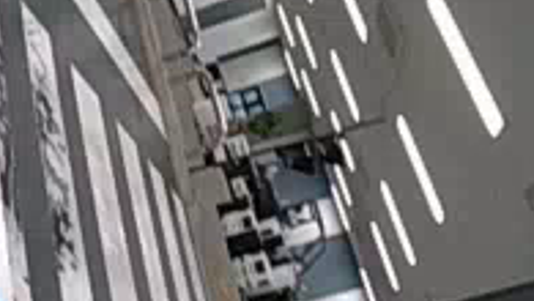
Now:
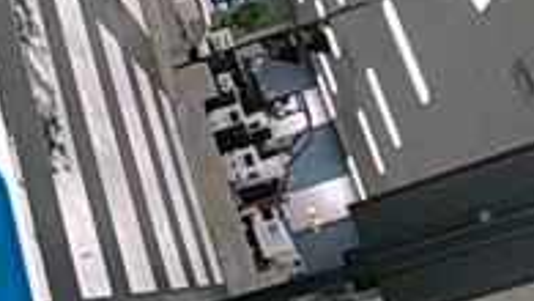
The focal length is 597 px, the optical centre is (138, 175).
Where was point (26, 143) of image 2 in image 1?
[34, 237]
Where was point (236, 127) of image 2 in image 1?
[248, 233]
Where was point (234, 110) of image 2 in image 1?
[246, 216]
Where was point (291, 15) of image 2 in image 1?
[307, 125]
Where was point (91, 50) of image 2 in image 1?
[108, 149]
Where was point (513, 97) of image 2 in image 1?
[529, 222]
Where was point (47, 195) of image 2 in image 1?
[51, 293]
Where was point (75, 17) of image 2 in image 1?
[94, 116]
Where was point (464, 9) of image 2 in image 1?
[476, 132]
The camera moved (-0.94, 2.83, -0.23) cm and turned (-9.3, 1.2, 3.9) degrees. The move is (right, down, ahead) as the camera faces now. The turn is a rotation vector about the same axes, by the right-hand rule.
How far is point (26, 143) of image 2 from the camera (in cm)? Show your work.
In image 1: (34, 237)
Lens distortion: small
Corrected for the turn = (34, 237) rotated by (9.3, -1.2, -3.9) degrees = (23, 147)
Disparity in y = 147 - 143 = 4 px, too small to triangulate
Depth by eye ≈ 267.2 cm
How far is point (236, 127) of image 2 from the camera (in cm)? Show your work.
In image 1: (248, 233)
Lens distortion: small
Corrected for the turn = (248, 233) rotated by (9.3, -1.2, -3.9) degrees = (235, 129)
Disparity in y = 129 - 127 = 2 px, too small to triangulate
Depth by eye ≈ 967.3 cm
